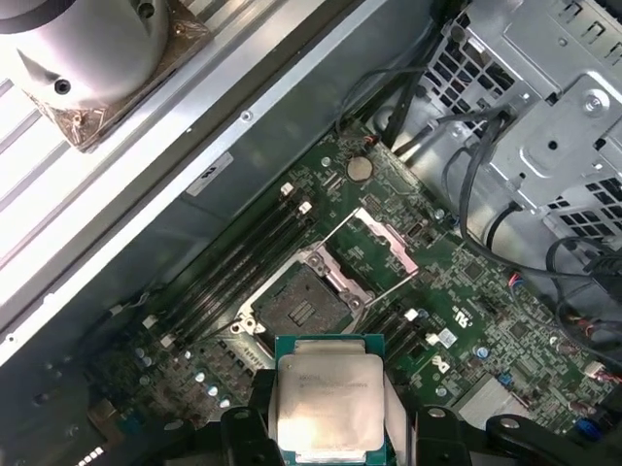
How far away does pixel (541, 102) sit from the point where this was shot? 9.2 inches or so.
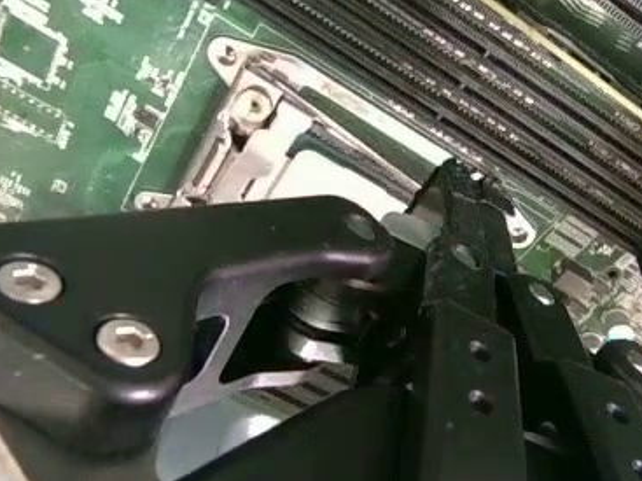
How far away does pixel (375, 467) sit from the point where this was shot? 2.9 inches or so.
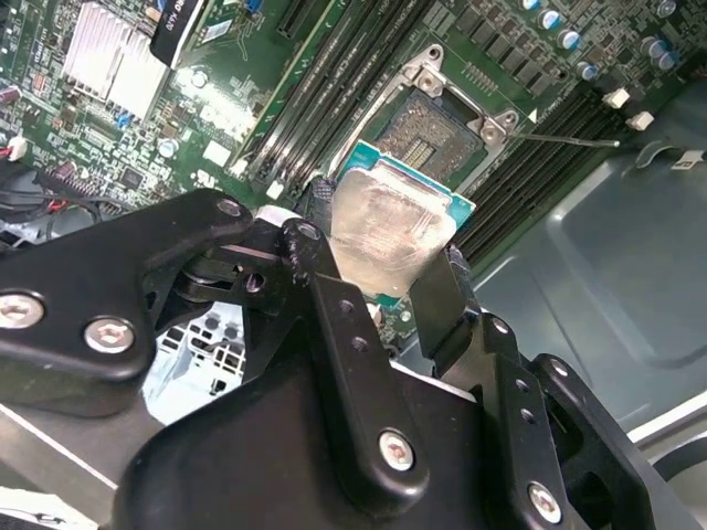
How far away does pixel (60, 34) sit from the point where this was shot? 8.7 inches or so.
